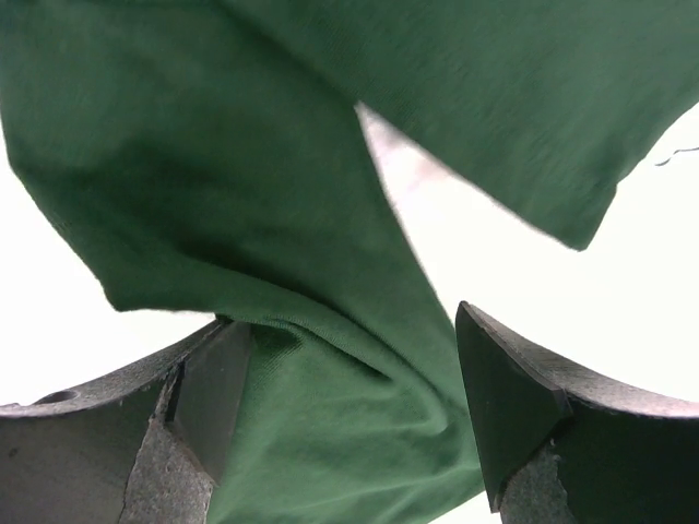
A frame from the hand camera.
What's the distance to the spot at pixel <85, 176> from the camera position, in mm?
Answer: 114 mm
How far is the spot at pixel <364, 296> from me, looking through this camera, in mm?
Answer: 156 mm
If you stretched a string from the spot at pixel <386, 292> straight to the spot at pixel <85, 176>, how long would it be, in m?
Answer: 0.10 m
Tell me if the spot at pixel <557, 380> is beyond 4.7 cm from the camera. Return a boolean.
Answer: true
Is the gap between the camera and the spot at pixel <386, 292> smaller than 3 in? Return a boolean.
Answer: false
